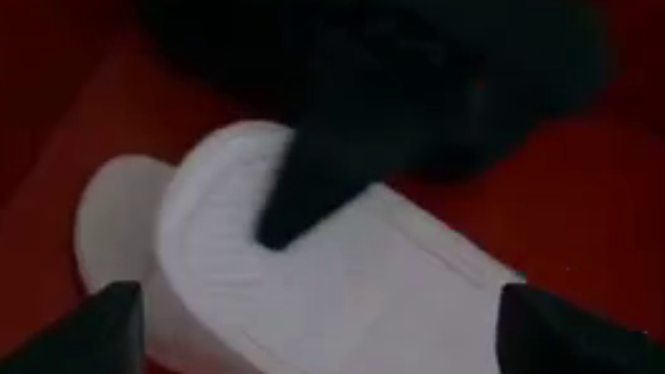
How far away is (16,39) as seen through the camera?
335 millimetres

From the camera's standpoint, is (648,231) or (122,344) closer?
(122,344)

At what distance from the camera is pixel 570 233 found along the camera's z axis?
1.762 feet

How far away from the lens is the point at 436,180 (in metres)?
0.52

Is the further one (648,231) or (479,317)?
(648,231)

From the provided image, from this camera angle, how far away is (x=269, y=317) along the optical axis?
306mm

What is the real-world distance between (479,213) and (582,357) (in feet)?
1.44

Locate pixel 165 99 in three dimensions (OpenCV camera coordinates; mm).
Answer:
(-101, -52, 487)

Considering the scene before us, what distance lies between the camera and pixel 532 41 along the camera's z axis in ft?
0.73

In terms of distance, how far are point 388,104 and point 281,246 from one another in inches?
2.56

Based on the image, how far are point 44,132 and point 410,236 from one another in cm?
22.5

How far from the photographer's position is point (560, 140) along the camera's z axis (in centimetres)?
56.7

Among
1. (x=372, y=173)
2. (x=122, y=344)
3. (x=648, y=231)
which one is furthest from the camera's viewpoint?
(x=648, y=231)

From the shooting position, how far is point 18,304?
41.0cm

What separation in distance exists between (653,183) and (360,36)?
1.234 feet

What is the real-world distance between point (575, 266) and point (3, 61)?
36.3cm

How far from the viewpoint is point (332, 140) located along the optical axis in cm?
28.0

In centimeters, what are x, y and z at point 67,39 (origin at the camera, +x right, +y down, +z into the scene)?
(-13.4, -7.4, 40.1)

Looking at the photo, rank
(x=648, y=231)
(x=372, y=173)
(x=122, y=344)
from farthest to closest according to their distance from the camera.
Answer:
(x=648, y=231) > (x=372, y=173) > (x=122, y=344)

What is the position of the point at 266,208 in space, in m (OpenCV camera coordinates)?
(-0.024, 0.008, 0.293)

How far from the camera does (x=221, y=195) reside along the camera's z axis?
0.31 m
